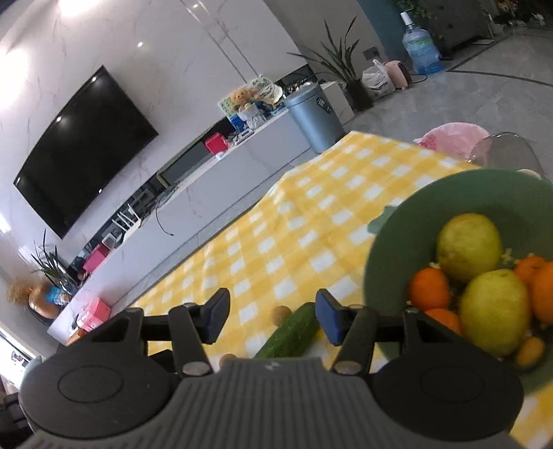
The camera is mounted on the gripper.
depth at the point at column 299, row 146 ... 1.624m.
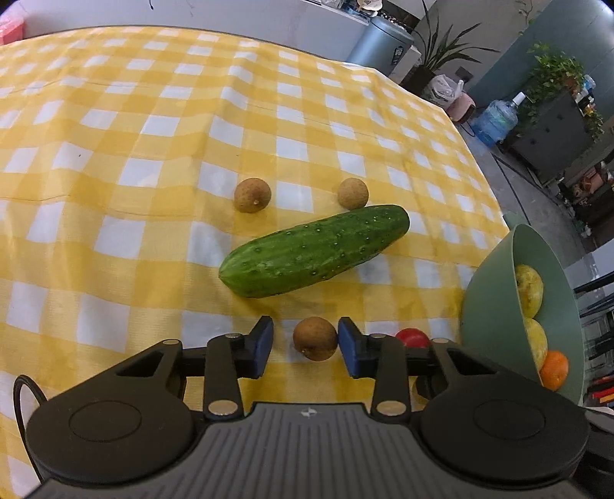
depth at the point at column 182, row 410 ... 0.055m.
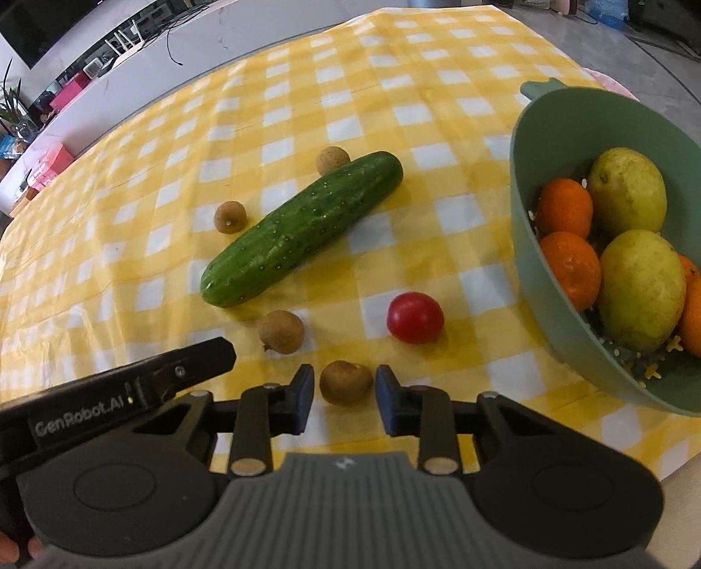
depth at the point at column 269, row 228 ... 0.189m.
